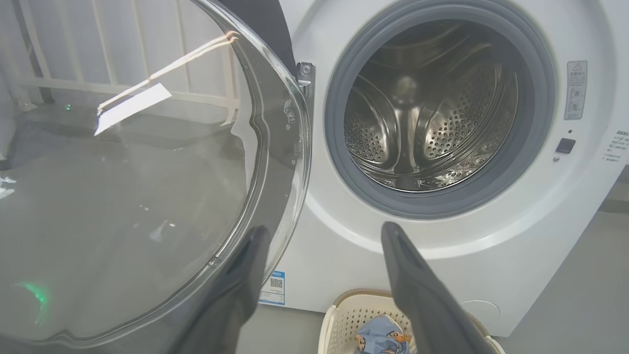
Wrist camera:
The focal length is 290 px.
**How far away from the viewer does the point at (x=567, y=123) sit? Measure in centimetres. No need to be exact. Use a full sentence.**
The estimated depth of the point at (x=567, y=123) from the camera is 37 cm.

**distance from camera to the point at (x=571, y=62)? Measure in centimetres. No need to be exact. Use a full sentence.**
From the viewpoint of this photo, the point at (x=571, y=62) is 34 cm away.

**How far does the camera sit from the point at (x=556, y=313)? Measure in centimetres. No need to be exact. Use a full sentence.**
The camera sees the point at (x=556, y=313) at a depth of 66 cm.

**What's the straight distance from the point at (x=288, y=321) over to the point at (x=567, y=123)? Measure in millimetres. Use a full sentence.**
The segment joining the point at (x=288, y=321) and the point at (x=567, y=123) has a length of 625 mm.

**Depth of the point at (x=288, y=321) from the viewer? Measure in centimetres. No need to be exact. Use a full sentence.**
Measured from the camera, the point at (x=288, y=321) is 63 cm away.

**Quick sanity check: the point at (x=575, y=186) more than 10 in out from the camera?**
yes

